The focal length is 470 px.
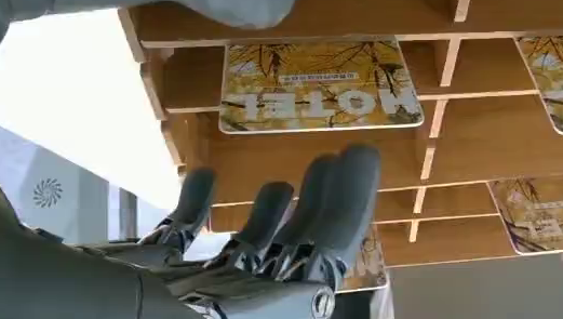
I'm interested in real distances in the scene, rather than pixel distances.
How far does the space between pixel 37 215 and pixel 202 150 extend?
137.6cm

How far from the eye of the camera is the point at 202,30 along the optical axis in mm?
143

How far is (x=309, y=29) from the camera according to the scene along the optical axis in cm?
14.2

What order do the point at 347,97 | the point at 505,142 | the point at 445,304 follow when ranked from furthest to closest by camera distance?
the point at 445,304
the point at 505,142
the point at 347,97

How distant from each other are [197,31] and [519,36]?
9.8cm

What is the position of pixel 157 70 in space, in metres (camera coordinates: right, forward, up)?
(-0.042, 0.161, 0.030)

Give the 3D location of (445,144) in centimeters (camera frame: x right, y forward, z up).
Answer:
(7.3, 20.7, 0.7)

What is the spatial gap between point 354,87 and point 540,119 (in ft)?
0.40

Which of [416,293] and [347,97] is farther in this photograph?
[416,293]

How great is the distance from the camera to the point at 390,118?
122mm

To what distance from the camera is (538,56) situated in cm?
14.0

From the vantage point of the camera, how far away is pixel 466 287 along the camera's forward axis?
392 millimetres

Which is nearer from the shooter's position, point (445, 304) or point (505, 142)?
point (505, 142)

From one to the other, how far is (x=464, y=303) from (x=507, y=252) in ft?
0.56

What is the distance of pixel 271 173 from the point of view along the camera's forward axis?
0.696 feet

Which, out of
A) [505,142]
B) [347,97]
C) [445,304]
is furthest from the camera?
[445,304]

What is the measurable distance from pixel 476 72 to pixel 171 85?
0.11 metres

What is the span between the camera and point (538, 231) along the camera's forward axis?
17.9 cm

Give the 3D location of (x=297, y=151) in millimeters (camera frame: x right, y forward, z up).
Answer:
(8, 215, 3)

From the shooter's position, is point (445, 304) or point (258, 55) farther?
point (445, 304)

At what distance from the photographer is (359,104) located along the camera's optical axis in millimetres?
127

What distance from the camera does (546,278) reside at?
0.38 metres

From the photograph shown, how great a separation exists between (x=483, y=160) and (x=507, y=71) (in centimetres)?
4.9
